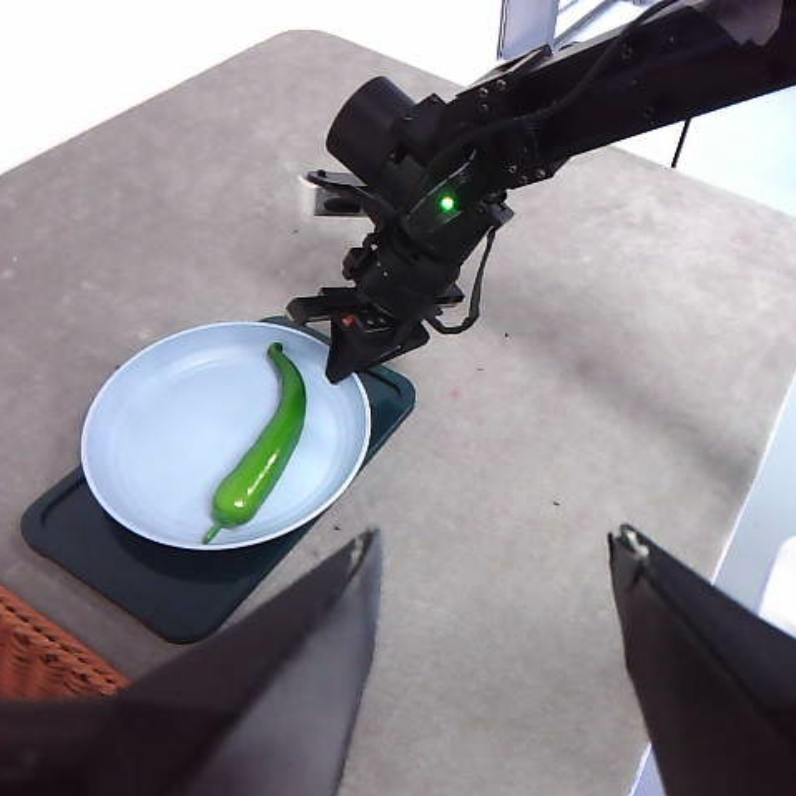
you're the gripper. is the pepper less than 9 in from your fingertips? Format: JSON Answer: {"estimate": false}
Estimate how far from the lens the dark green tray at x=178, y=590 is. In inches, please. Format: JSON Answer: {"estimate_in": 19.8}
How much more must the gripper move forward for its fingers to be level with the brown wicker basket at x=12, y=652? In inches, please. Format: JSON Answer: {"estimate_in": 9.0}
Left/right offset of the brown wicker basket at x=12, y=652 with respect to the end effector? In inches, please. Format: JSON Use signs: + is right. Answer: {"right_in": -10.6}
how much to move the arm left or right and up or down so it lines up with the dark green tray
In inches, please. Format: JSON Positive means right and up. Answer: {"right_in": -8.4, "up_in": -8.8}
Which direction, up or down in its own view, must the hand go to point right at the brown wicker basket at x=12, y=652? Format: JSON Answer: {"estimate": "down"}
